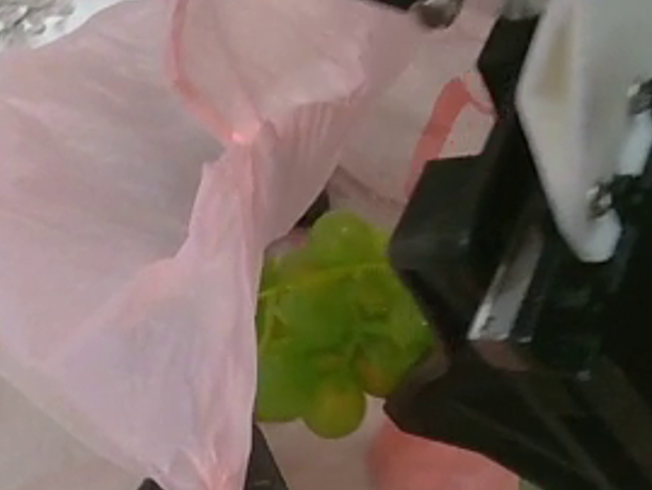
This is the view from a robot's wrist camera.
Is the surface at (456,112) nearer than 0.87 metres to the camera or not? yes
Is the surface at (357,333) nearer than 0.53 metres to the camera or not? yes
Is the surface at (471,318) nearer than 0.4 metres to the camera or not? yes
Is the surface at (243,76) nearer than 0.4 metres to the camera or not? yes
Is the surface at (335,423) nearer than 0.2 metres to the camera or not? no
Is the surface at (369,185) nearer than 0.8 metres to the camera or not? yes
